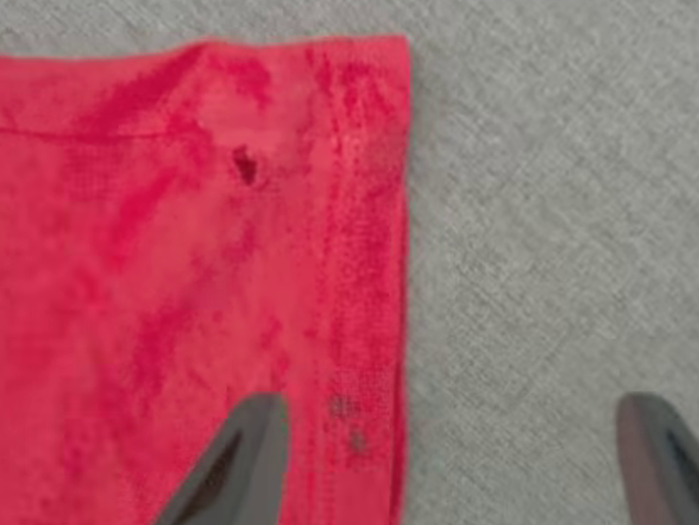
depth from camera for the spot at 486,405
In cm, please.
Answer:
about 19 centimeters
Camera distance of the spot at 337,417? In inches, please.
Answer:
about 7 inches
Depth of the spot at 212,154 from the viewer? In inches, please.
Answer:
about 7 inches
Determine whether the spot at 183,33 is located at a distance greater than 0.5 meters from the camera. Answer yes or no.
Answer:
no
